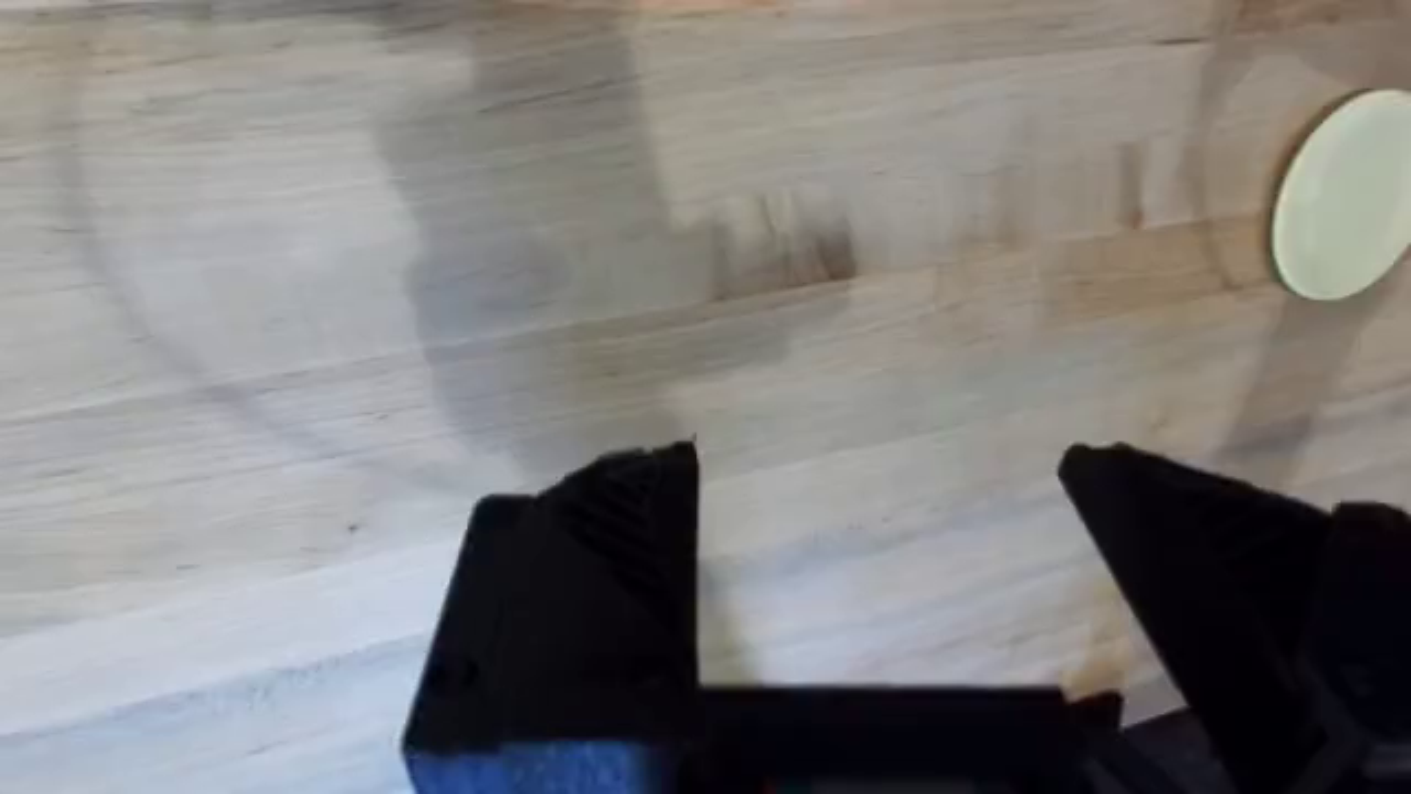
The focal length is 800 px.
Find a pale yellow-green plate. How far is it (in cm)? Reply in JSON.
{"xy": [1339, 241], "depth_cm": 46.1}
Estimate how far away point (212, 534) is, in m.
0.343
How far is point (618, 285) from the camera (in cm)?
35.6
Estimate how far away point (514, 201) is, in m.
0.332
